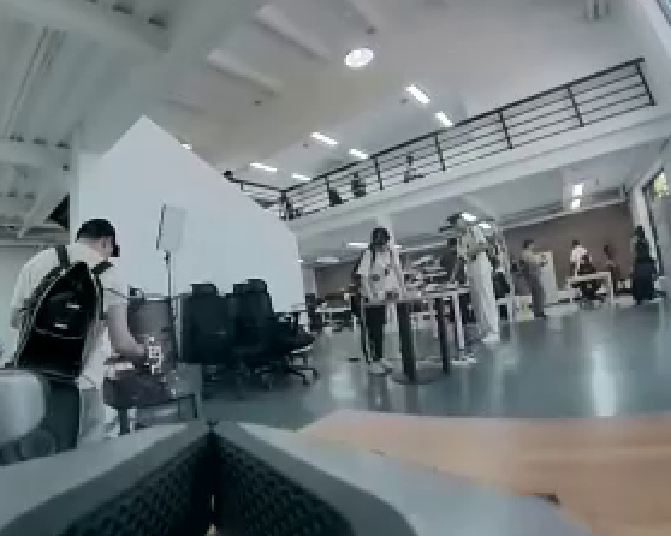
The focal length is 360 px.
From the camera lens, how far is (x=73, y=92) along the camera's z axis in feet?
6.85

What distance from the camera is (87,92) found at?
2150 mm

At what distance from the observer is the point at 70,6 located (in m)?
1.29

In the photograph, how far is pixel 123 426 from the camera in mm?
1454

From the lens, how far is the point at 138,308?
9.865 ft
